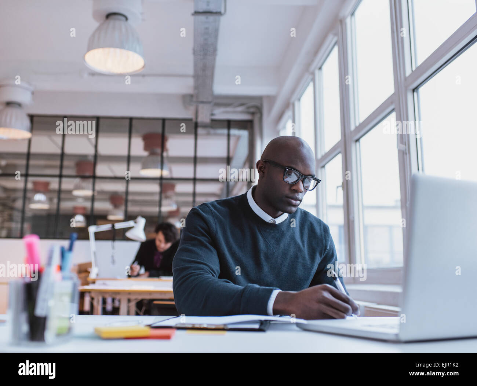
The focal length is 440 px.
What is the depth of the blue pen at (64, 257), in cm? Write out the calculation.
Edges: (64, 246), (64, 272)
True size parallel to the image plane ≈ 3.9 cm
Apparent size = 272 - 246 = 26 px
Depth = focal length × true size / apparent size = 440 × 3.9 / 26 = 66.0 cm
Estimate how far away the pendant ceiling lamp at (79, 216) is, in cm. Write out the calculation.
Edges: (79, 205), (80, 227)
True size parallel to the image plane ≈ 37.6 cm
Apparent size = √((80 - 79)² + (227 - 205)²) = 22 px
Depth = focal length × true size / apparent size = 440 × 37.6 / 22 = 752.0 cm
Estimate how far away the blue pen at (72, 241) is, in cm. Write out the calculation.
Edges: (74, 232), (70, 251)
True size parallel to the image plane ≈ 3.0 cm
Apparent size = √((74 - 70)² + (251 - 232)²) = 19 px
Depth = focal length × true size / apparent size = 440 × 3.0 / 19 = 69.5 cm
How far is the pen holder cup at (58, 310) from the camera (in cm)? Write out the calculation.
Edges: (39, 280), (39, 343)
True size parallel to the image plane ≈ 9.2 cm
Apparent size = 343 - 280 = 63 px
Depth = focal length × true size / apparent size = 440 × 9.2 / 63 = 64.3 cm
